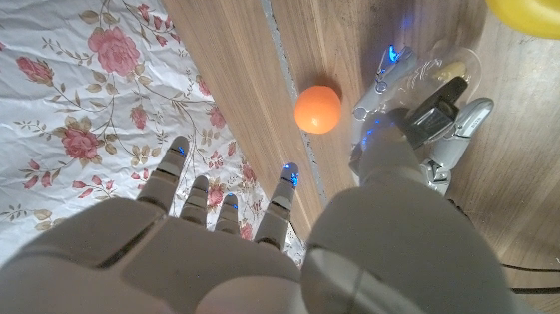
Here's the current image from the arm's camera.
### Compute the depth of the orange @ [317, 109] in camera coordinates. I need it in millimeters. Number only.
348

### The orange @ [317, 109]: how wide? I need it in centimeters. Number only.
6.9

